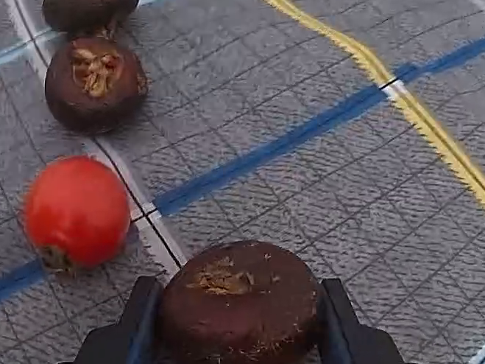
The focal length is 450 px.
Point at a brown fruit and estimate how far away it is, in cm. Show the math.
Location: (240, 309)
Opposite edges: (161, 299), (318, 314)
Size in pixels = √((318 − 161)² + (314 − 299)²) = 158 px
Physical size ≈ 3.8 cm
Distance from the camera = focal length × physical size / size in pixels = 450 × 3.8 / 158 = 10.8 cm
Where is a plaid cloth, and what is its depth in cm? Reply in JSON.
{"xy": [455, 40], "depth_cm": 20.4}
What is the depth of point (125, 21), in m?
0.190
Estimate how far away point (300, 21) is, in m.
0.198
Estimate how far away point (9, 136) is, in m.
0.154
